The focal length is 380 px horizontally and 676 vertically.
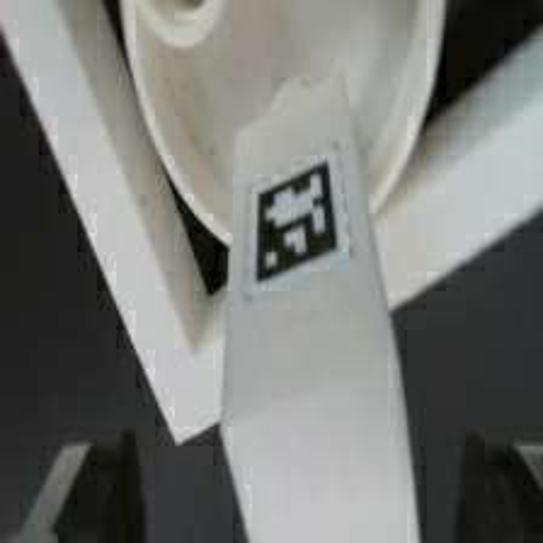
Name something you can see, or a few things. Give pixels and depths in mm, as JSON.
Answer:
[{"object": "seat", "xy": [219, 73], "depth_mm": 148}, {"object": "tagged leg", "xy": [301, 267], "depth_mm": 90}]

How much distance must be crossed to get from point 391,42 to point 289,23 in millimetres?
37

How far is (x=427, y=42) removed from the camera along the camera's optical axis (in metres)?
0.120

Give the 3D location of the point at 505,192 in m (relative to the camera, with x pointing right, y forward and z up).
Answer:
(0.078, 0.130, 0.014)

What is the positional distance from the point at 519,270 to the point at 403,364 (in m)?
0.054

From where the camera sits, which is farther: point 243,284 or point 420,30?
point 420,30

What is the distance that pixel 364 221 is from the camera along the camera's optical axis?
9.0 cm

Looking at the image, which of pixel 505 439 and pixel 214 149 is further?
pixel 505 439

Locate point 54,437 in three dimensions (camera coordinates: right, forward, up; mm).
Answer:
(-117, 204, -51)

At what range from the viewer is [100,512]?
0.067m

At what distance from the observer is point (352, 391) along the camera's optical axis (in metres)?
0.075

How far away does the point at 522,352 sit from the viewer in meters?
0.176

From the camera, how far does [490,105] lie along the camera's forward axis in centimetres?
13.7

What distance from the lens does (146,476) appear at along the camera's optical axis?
0.206 meters

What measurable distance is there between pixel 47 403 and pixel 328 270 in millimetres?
176

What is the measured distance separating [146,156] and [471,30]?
0.129 meters

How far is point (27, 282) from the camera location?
0.183m

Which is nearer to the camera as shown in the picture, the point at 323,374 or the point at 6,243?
the point at 323,374
